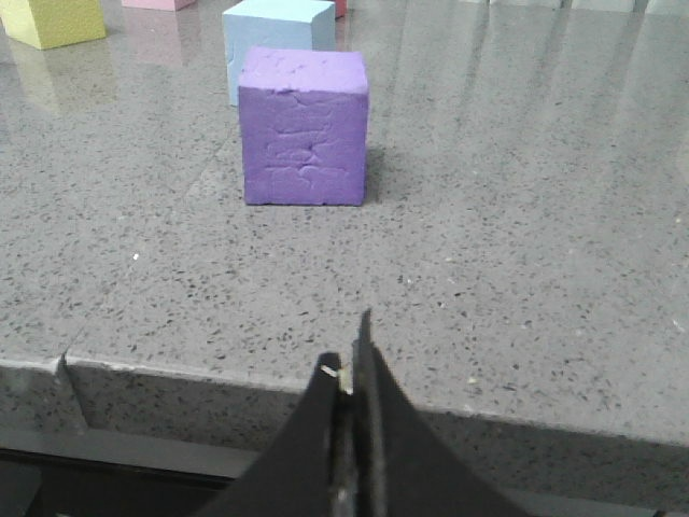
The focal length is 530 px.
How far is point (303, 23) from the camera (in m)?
0.326
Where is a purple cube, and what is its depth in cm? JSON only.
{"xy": [304, 126], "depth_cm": 24.1}
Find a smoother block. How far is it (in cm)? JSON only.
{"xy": [278, 32], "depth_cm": 33.3}
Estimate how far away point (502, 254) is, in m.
0.237
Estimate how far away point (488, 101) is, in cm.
39.2
